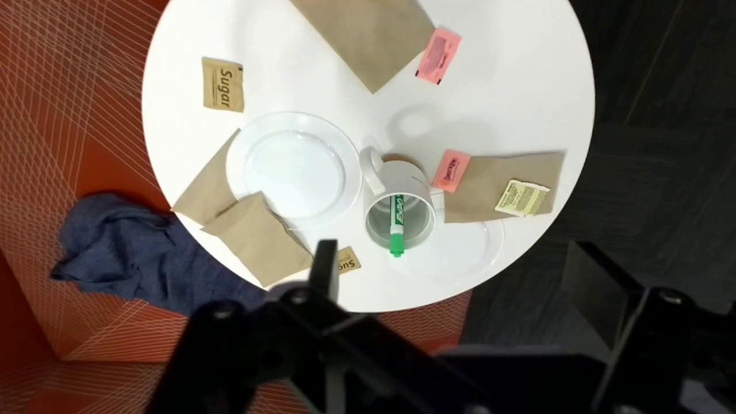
In the real world, how wide is the pink packet at (x=440, y=50)? Use m. Answer in JSON.
Answer:
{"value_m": 0.034}
